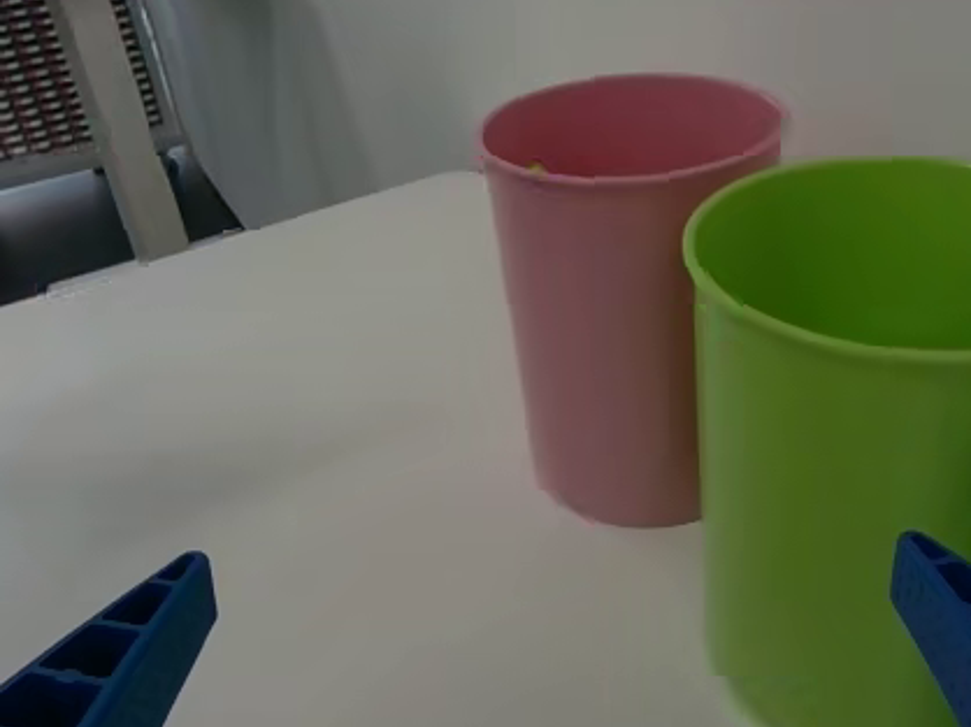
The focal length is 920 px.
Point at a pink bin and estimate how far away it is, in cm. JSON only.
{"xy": [612, 307], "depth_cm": 45.6}
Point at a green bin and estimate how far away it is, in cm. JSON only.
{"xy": [895, 491], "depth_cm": 30.9}
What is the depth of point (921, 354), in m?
0.28
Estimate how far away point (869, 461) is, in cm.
30.6
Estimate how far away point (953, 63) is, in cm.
47.8
